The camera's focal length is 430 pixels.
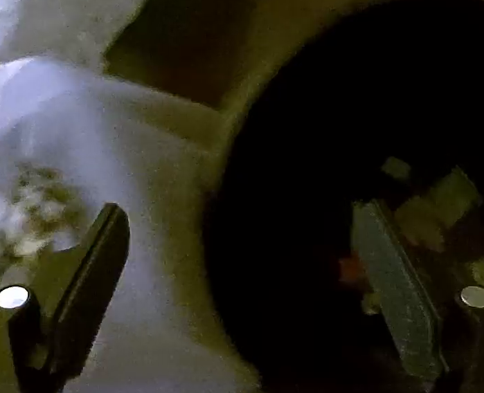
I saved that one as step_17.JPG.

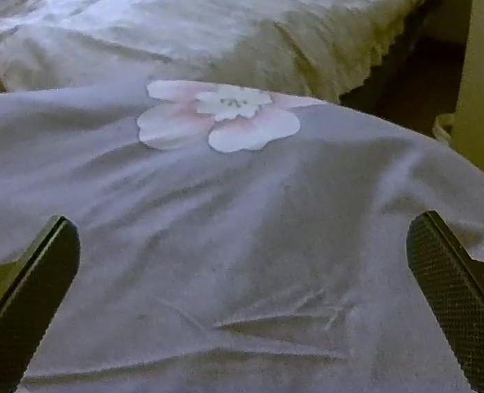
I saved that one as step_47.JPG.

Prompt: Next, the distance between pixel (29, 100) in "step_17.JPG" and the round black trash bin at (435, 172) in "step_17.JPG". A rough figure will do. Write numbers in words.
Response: forty-one centimetres

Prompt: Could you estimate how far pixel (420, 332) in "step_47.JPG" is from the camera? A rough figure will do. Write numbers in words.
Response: eighteen centimetres

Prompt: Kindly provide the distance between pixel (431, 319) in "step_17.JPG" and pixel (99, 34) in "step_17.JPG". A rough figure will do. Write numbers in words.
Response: sixty-one centimetres

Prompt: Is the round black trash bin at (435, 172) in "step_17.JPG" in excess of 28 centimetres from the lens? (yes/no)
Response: yes

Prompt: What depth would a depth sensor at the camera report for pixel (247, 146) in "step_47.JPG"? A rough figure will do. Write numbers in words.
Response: twenty-eight centimetres

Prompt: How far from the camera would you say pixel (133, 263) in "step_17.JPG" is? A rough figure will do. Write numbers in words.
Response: twenty-two centimetres

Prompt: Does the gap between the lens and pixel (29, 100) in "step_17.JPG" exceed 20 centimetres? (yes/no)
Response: yes

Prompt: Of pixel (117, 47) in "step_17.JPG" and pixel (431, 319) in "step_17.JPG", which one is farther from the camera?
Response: pixel (117, 47) in "step_17.JPG"

